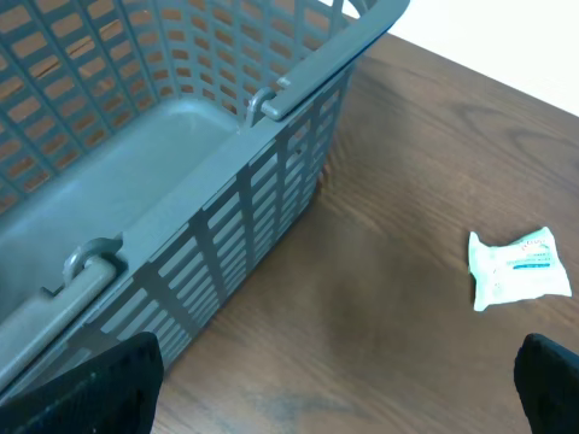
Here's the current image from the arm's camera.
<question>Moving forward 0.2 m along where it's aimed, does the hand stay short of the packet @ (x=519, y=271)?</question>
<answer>Yes.</answer>
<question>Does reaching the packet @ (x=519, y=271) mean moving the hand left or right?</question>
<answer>Right.</answer>
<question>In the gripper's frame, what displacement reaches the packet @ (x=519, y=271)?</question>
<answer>The gripper should go 0.20 m right, 0.17 m down and 0.29 m forward.</answer>
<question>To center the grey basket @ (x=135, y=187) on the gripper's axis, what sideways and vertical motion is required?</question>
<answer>Go 0.23 m left and 0.09 m down.</answer>
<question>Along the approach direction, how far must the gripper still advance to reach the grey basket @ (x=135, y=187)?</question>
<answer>0.34 m forward.</answer>
